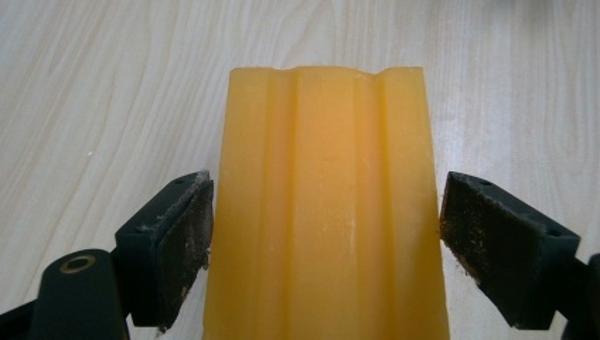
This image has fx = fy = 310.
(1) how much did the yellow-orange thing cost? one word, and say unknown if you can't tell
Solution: unknown
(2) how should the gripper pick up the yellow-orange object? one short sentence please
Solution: close the fingers evenly on its left and right sides and grip gently in case it's soft.
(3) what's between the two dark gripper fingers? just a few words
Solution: a yellow-orange grooved block
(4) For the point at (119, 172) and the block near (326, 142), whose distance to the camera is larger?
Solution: the point at (119, 172)
